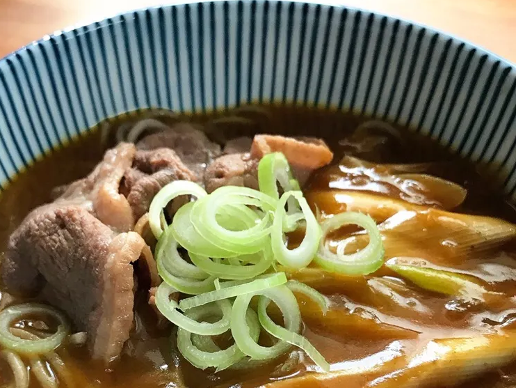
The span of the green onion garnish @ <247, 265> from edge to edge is 2.3 inches.
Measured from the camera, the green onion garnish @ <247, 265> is 10.4 inches away.
